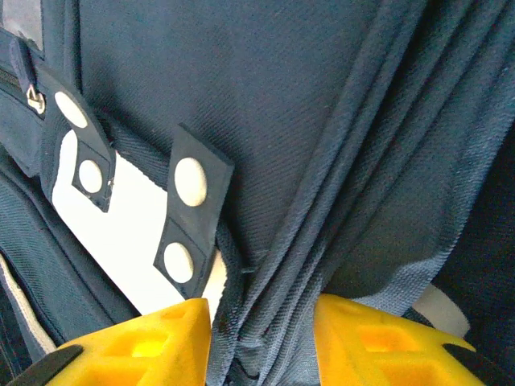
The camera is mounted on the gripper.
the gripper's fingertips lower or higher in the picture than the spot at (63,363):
Higher
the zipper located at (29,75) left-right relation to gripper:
Left
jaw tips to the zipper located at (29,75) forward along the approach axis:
0.097 m
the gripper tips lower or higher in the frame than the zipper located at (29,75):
Lower
